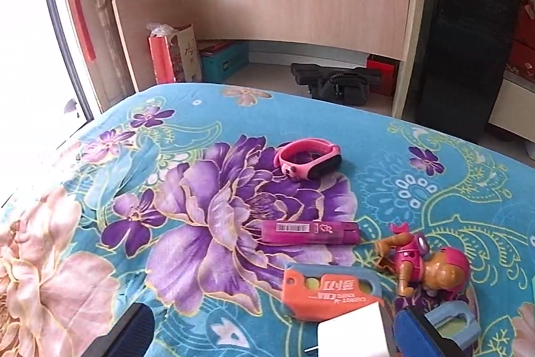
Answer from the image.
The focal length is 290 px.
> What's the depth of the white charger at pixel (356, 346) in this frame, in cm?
14.8
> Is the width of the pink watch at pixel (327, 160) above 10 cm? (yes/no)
No
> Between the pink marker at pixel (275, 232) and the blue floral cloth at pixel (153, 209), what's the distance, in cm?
12.3
